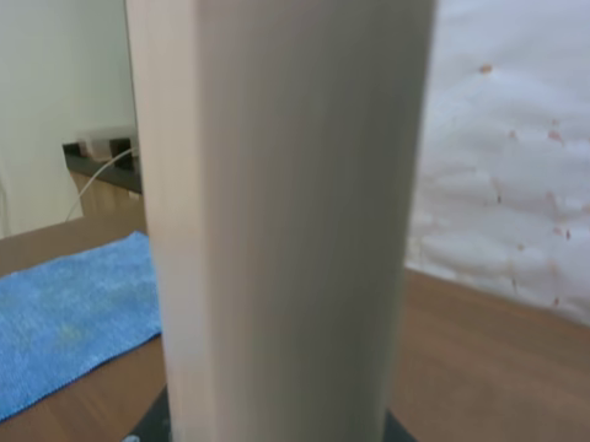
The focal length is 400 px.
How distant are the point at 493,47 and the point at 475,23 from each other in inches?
1.29

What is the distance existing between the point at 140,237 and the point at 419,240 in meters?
0.460

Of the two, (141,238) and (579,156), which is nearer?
(579,156)

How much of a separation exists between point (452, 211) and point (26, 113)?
4.490ft

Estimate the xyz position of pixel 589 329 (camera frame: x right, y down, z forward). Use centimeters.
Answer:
(29.1, 10.8, 42.0)

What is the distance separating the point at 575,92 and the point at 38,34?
1.465 meters

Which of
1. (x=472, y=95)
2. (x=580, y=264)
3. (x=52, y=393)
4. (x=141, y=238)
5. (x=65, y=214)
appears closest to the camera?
(x=52, y=393)

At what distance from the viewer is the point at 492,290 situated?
0.492 metres

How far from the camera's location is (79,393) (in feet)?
1.129

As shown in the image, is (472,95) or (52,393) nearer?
(52,393)

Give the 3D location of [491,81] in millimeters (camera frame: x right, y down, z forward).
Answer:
(208, -148, 445)

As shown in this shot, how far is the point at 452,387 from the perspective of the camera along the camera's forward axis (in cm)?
35.0

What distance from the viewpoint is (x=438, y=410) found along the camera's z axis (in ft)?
1.068

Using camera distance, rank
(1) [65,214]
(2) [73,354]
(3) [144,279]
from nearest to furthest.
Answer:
(2) [73,354]
(3) [144,279]
(1) [65,214]

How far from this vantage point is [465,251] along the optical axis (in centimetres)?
50.3

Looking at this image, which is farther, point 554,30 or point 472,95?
point 472,95

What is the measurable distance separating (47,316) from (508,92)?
22.66 inches

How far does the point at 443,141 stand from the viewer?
49.3 centimetres

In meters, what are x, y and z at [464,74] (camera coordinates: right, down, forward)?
(0.187, -0.163, 0.462)

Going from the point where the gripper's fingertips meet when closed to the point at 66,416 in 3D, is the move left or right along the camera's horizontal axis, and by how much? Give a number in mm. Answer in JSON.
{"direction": "left", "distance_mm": 184}

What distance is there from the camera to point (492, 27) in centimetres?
43.3

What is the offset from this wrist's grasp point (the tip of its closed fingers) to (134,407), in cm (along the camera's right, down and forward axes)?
(-12.9, 12.7, 23.2)

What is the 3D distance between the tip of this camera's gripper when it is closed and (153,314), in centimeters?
40.0

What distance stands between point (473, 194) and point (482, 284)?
4.30 inches

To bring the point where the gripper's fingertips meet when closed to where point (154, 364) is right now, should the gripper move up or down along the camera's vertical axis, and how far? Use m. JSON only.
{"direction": "down", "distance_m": 0.109}

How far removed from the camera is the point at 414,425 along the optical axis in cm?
31.3

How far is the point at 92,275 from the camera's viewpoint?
55.8 cm
